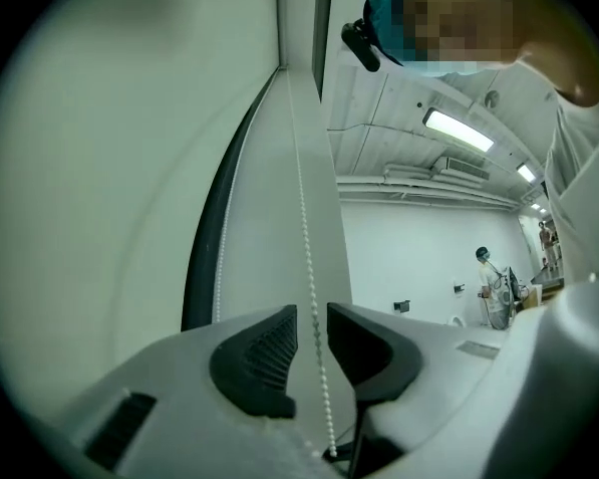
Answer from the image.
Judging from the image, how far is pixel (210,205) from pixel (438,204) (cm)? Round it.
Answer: ~299 centimeters
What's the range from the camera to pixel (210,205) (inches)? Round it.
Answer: ~10 inches
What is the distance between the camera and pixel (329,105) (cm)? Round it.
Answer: ~97 centimeters
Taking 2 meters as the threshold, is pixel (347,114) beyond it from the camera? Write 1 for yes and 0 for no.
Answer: 0
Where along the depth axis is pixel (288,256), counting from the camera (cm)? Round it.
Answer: ~25 centimeters
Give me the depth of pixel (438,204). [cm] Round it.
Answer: ~189 centimeters
